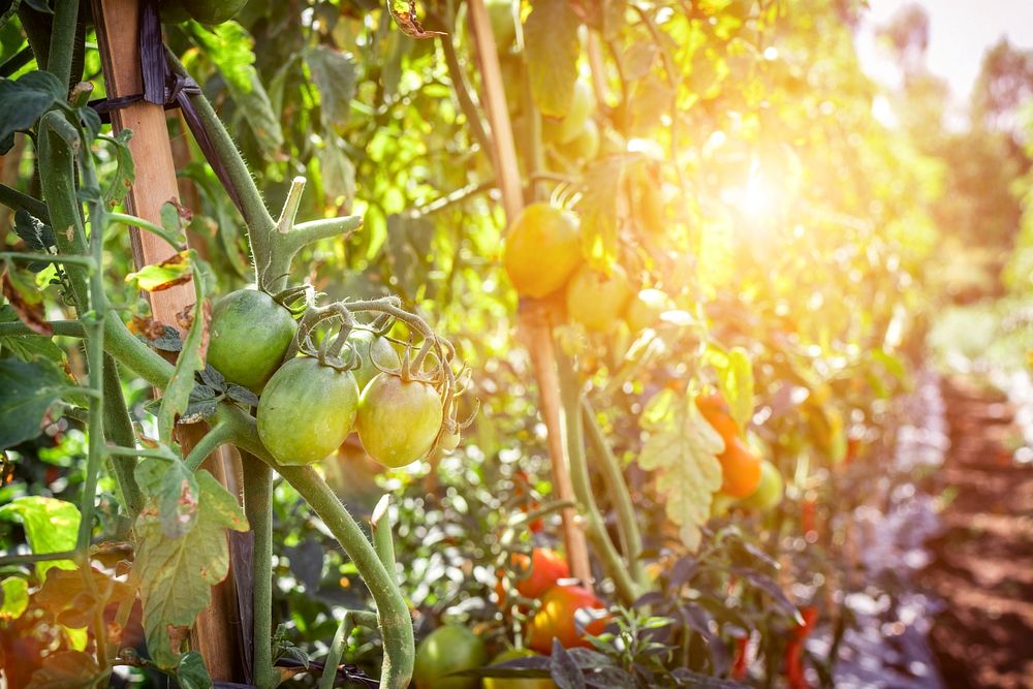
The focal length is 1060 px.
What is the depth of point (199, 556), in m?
0.504
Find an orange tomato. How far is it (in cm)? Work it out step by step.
Location: (542, 249)
Opposite edges: (529, 295), (554, 206)
Apparent size = √((554 − 529)² + (295 − 206)²) = 92 px
True size ≈ 7.7 cm
Depth = focal length × true size ÷ apparent size = 1060 × 7.7 ÷ 92 = 88.7 cm
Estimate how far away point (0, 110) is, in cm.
49.3
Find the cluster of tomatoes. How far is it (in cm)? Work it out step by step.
Location: (323, 386)
Opposite edges: (210, 331), (454, 446)
Apparent size = √((454 − 210)² + (446 − 331)²) = 270 px
True size ≈ 13.9 cm
Depth = focal length × true size ÷ apparent size = 1060 × 13.9 ÷ 270 = 54.6 cm
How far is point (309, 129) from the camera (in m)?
0.962
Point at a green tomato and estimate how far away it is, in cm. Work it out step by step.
Location: (307, 411)
Opposite edges: (274, 457), (336, 369)
Apparent size = √((336 − 274)² + (457 − 369)²) = 108 px
True size ≈ 5.3 cm
Depth = focal length × true size ÷ apparent size = 1060 × 5.3 ÷ 108 = 52.0 cm
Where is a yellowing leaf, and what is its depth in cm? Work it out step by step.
Location: (682, 461)
Opposite edges: (667, 390), (698, 545)
Apparent size = √((698 − 667)² + (545 − 390)²) = 158 px
True size ≈ 12.4 cm
Depth = focal length × true size ÷ apparent size = 1060 × 12.4 ÷ 158 = 83.2 cm
